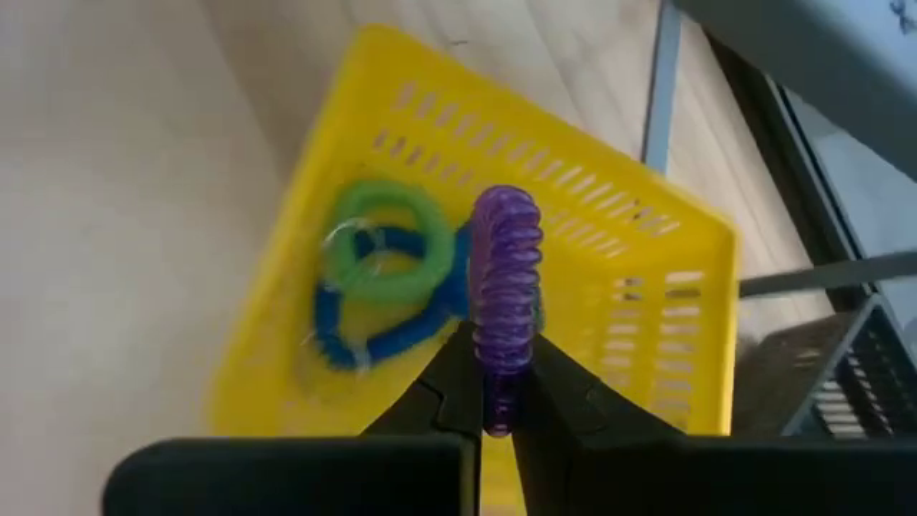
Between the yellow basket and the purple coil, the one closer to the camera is the purple coil.
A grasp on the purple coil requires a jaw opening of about 1.1 cm.
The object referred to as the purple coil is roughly 4.6 cm long.
